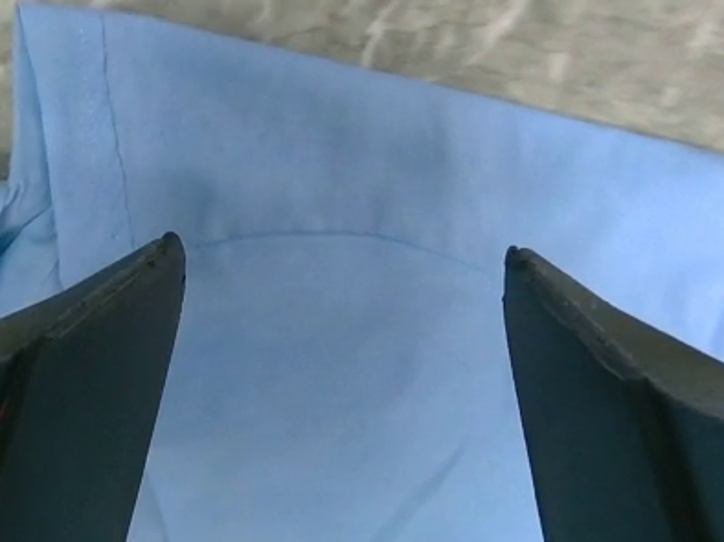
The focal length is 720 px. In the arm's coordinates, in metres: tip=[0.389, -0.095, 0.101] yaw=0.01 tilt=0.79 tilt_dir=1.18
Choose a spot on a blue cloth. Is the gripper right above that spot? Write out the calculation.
Blue cloth: at (339, 463)
Where the gripper would land: (257, 189)
Offset right in the picture ~ 0.028 m
Offset up in the picture ~ -0.099 m
Picture right, in the arm's axes = (cos(yaw), sin(yaw)) = (cos(0.01), sin(0.01)) = (1.000, 0.010)
Picture up, in the arm's axes = (-sin(yaw), cos(yaw)) = (-0.010, 1.000)
Move = offset right * picture right + offset up * picture up = 0.028 * (1.000, 0.010) + (-0.099) * (-0.010, 1.000) = (0.029, -0.099) m
New position = tip + move = (0.389, -0.095) + (0.029, -0.099) = (0.418, -0.194) m
Length of the move = sqrt(0.029**2 + (-0.099)**2) = 0.103 m
Lined up (within 0.02 m)? 0.103 >= 0.02, so no
